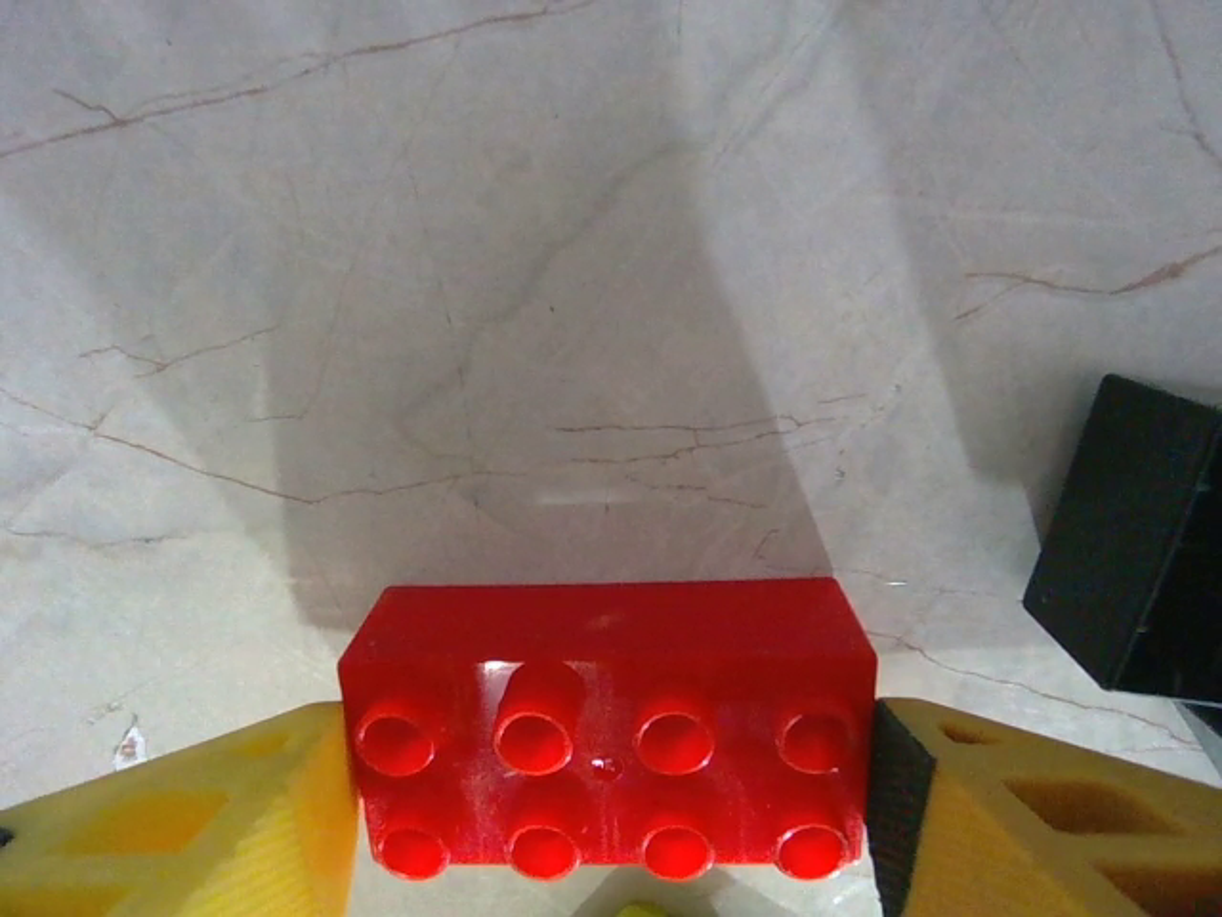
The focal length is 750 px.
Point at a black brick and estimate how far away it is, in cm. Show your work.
Pixel: (1137, 554)
Edges: (1122, 379), (1122, 690)
Span in pixels = 690 - 379 = 311 px
Physical span ≈ 3.5 cm
Distance = focal length · physical span / span in pixels = 750 · 3.5 / 311 = 8.4 cm
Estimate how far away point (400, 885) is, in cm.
12.3
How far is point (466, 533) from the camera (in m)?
0.10
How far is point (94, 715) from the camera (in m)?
0.12
